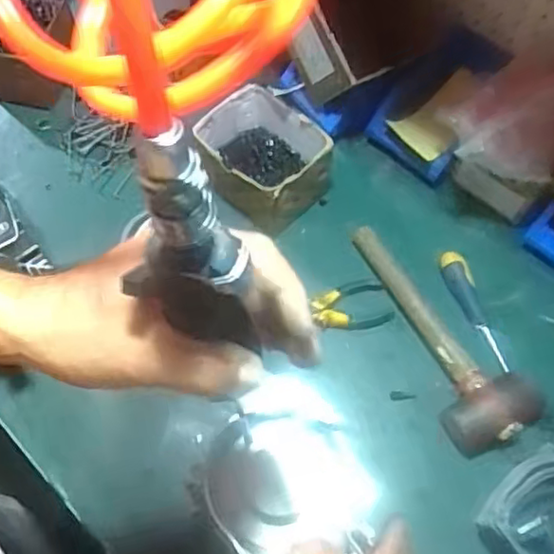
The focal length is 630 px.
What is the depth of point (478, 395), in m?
0.689
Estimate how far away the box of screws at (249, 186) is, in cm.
81.3
